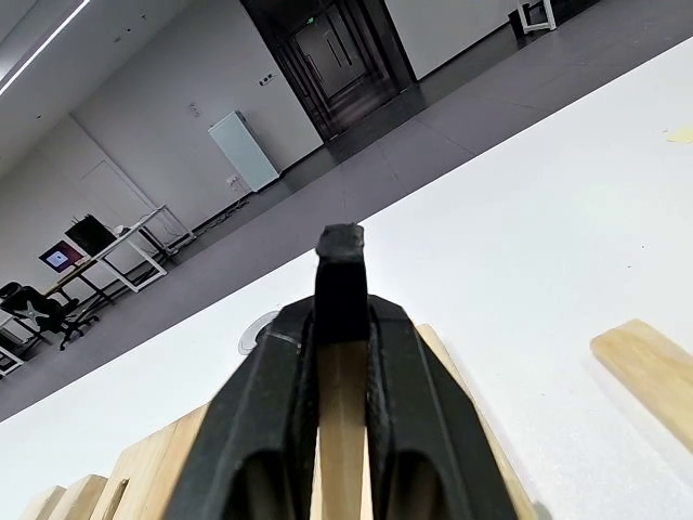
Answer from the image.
- Which lies at a shorter distance from the camera: the spot at (648,368) or the crossbar at (340,432)?
A) the spot at (648,368)
B) the crossbar at (340,432)
- B
- Which lies at a shorter distance from the camera: the spot at (274,300) or the spot at (494,233)?
A) the spot at (494,233)
B) the spot at (274,300)
- A
- Which lies at a shorter distance from the camera: the spot at (142,374) or the spot at (403,358)?
A) the spot at (403,358)
B) the spot at (142,374)
- A
- Which lies at a shorter distance from the camera: the spot at (607,355) or the spot at (400,371)?
A) the spot at (400,371)
B) the spot at (607,355)
- A
